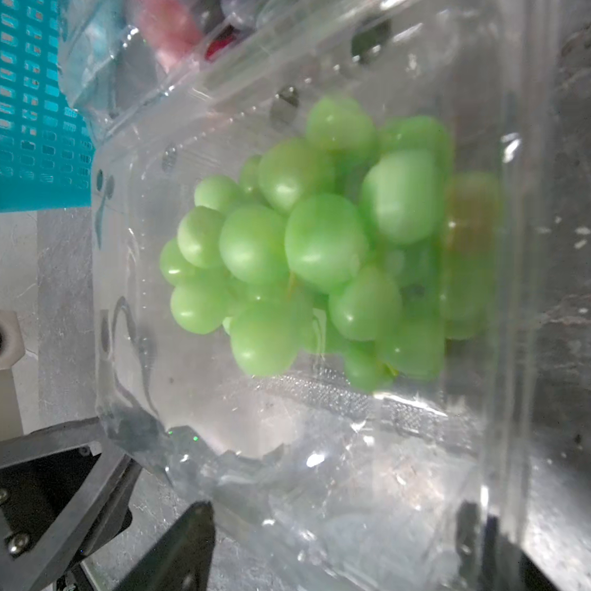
Q1. Measure the sideways offset of the teal basket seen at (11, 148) from the jaws. I need it in inches. Tell me briefly.
A1. About 9.9 inches to the left.

Q2. From the fingertips, how far forward (along the gripper axis) is the teal basket, in inches? Tell me briefly.
A2. The teal basket: 9.0 inches.

Q3. How far vertically does the teal basket sit from the gripper's forward line, in the gripper's own frame, in inches? Answer in a sentence.
A3. I'd say 2.9 inches up.

